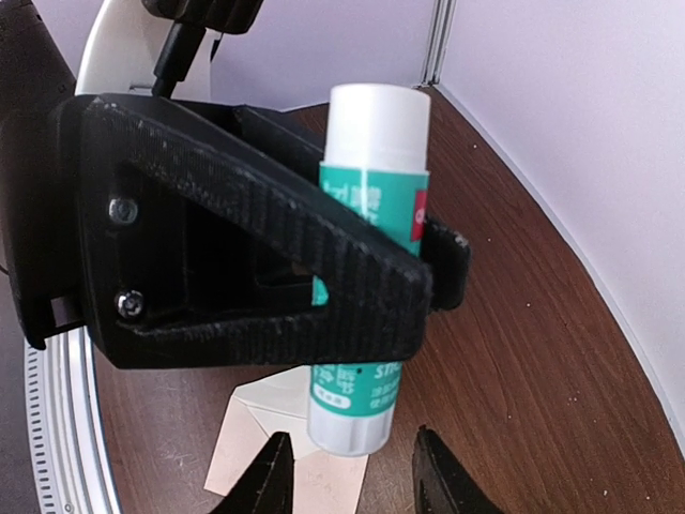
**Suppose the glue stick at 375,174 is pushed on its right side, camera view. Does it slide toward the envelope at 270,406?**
yes

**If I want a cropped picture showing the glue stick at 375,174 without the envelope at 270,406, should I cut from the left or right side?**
left

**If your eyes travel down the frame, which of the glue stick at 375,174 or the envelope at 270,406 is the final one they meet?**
the envelope

